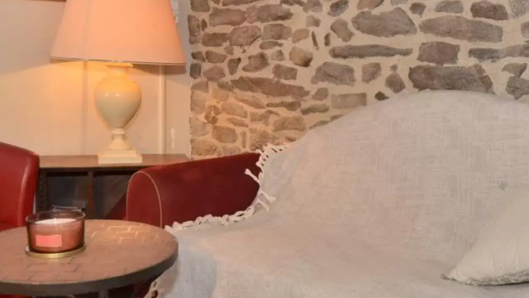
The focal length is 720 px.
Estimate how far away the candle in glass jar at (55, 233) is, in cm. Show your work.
Edges: (28, 238), (84, 233)
Real size ≈ 14.1 cm
Size in the image = √((84 - 28)² + (238 - 233)²) = 56 px
Depth = focal length · real size / size in the image = 720 · 14.1 / 56 = 181.3 cm
